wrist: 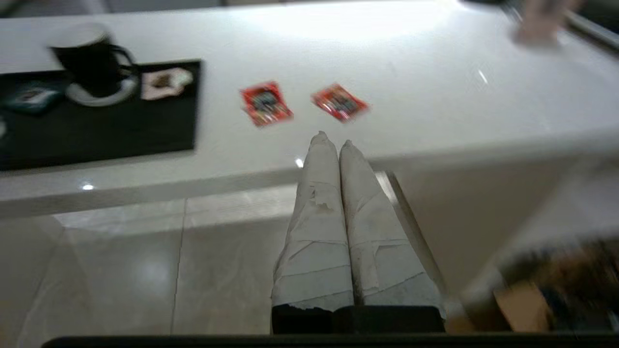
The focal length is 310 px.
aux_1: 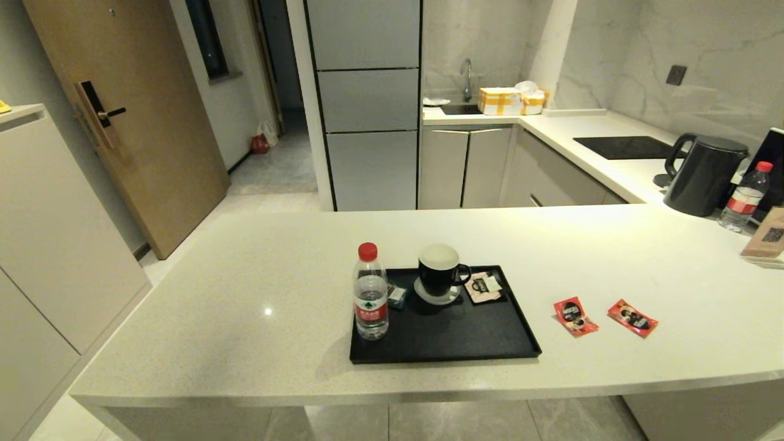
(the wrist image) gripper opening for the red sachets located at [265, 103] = 67 millimeters
